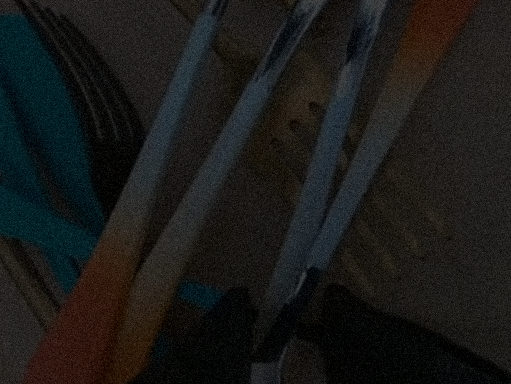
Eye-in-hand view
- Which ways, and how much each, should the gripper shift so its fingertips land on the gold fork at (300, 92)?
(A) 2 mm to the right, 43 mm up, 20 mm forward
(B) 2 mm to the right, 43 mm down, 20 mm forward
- (A) 2 mm to the right, 43 mm up, 20 mm forward
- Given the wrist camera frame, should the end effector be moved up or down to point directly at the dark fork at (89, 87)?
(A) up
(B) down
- (A) up
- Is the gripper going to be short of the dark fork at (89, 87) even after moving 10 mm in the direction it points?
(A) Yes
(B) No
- (A) Yes
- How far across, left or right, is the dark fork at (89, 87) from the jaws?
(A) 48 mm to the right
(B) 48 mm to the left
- (B) 48 mm to the left
